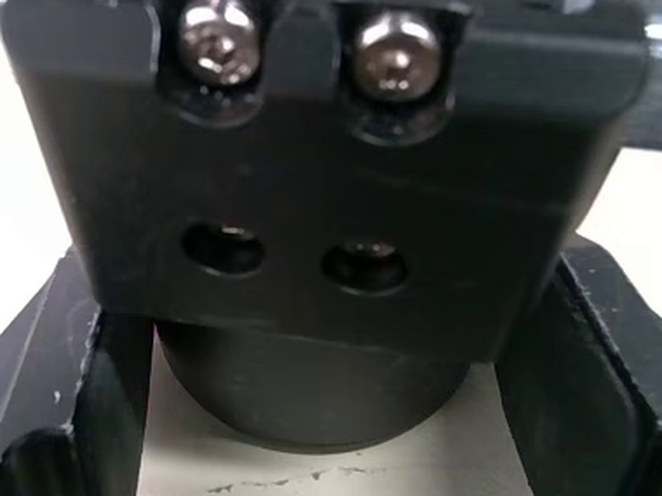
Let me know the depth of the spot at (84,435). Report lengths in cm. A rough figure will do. 6 centimetres
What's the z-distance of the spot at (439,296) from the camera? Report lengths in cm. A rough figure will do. 5 centimetres
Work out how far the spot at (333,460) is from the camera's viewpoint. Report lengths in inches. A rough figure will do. 4 inches
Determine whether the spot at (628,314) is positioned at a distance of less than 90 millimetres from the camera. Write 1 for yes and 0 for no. 1
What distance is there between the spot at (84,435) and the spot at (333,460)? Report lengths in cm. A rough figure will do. 4 centimetres
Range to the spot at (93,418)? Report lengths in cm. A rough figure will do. 6 centimetres
